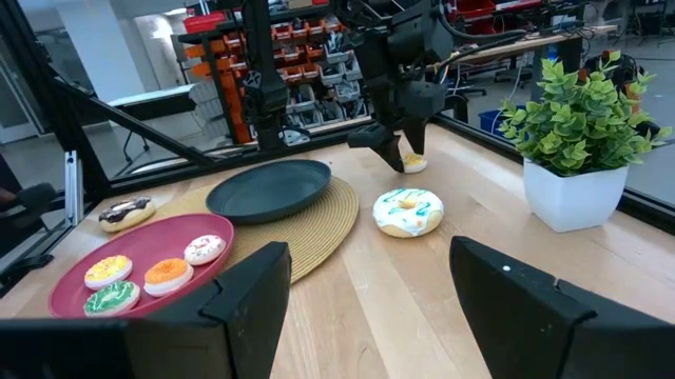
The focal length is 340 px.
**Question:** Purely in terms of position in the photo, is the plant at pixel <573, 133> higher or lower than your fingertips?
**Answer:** higher

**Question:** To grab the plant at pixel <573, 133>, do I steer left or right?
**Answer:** right

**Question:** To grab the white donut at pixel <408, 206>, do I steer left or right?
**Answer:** right

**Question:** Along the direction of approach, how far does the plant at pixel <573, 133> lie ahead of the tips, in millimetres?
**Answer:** 212 millimetres

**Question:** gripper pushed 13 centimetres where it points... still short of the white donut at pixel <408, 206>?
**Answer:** yes

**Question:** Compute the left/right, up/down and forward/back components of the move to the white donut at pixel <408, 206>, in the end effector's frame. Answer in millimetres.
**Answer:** right: 70 millimetres, down: 102 millimetres, forward: 271 millimetres

